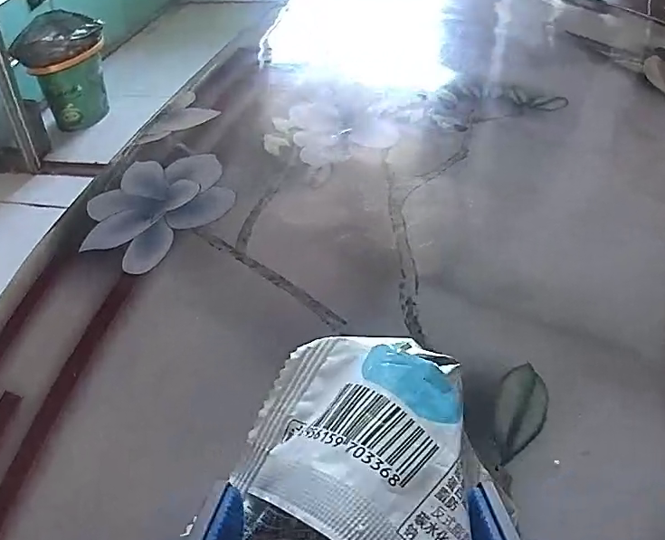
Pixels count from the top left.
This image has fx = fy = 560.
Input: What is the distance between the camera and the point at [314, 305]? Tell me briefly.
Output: Along the camera's viewing axis, the point at [314, 305] is 172 mm out.
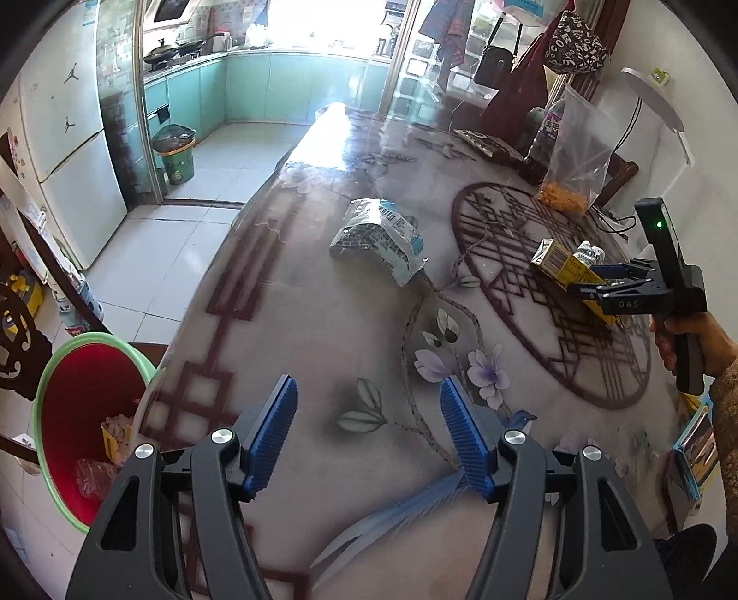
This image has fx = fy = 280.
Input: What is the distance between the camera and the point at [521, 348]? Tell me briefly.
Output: Along the camera's viewing axis, the point at [521, 348] is 243 mm out.
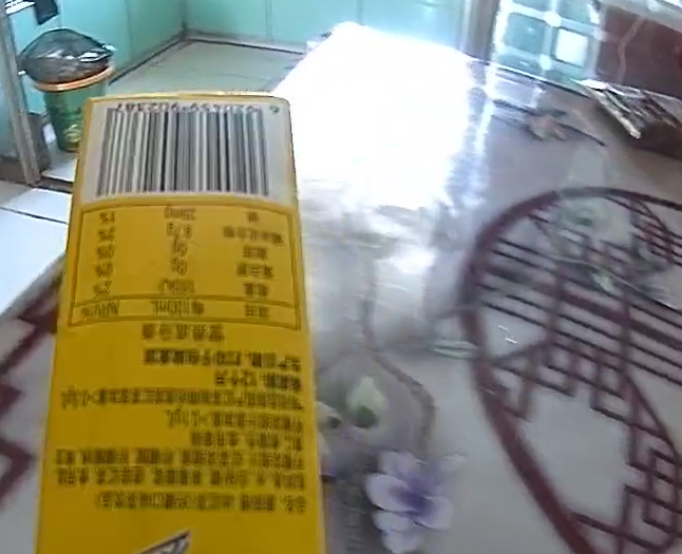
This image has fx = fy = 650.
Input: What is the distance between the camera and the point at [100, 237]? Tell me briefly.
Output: Along the camera's viewing axis, the point at [100, 237] is 89 mm out.
